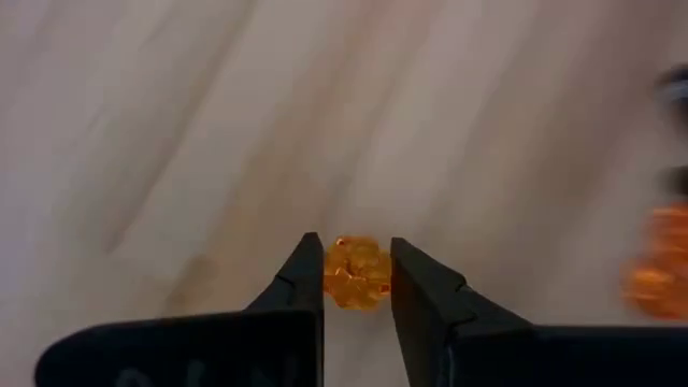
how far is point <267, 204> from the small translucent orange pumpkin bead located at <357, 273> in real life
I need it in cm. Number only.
3.8
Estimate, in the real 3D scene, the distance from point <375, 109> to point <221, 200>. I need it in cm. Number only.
6.0
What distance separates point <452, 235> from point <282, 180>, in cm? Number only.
6.2
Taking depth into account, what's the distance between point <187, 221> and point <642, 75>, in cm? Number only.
17.5
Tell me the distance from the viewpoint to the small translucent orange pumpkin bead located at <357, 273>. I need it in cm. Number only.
10.2
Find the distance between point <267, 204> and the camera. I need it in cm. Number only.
11.6
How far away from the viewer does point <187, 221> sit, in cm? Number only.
11.3
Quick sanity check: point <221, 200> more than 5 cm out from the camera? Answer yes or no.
Yes
